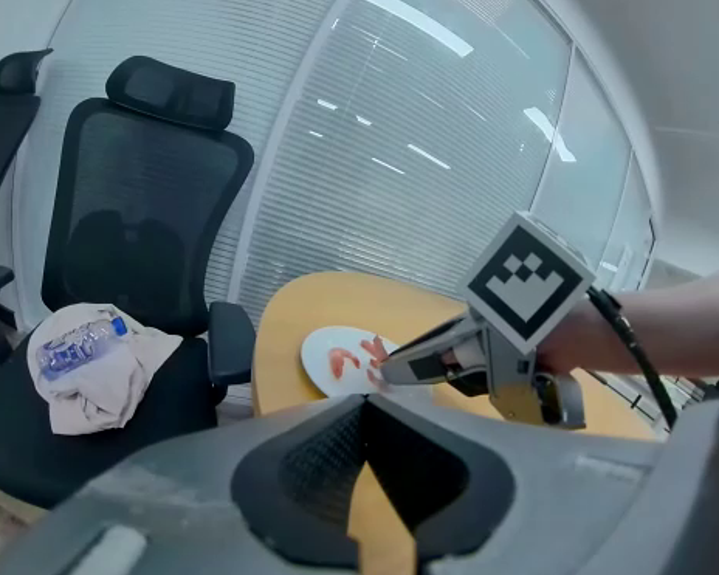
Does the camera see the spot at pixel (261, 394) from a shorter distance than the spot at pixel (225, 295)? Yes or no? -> Yes.
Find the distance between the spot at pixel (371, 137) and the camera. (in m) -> About 0.650 m.
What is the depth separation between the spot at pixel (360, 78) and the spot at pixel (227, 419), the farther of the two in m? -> About 0.220 m.
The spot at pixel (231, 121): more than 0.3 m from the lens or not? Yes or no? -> Yes.
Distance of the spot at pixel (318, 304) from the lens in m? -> About 0.386 m.
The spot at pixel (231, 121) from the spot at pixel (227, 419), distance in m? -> About 1.042 m.
